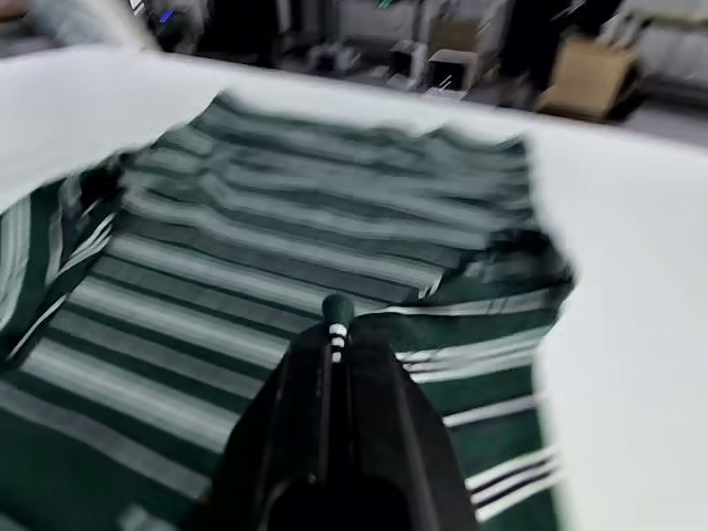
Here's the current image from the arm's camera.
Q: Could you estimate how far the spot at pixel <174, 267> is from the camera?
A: That's 200 mm.
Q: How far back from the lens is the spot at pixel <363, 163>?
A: That's 298 mm.
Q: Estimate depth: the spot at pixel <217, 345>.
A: The depth is 164 mm.
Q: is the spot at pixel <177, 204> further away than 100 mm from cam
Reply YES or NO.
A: YES
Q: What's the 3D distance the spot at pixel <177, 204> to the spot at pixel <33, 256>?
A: Roughly 87 mm in a straight line.
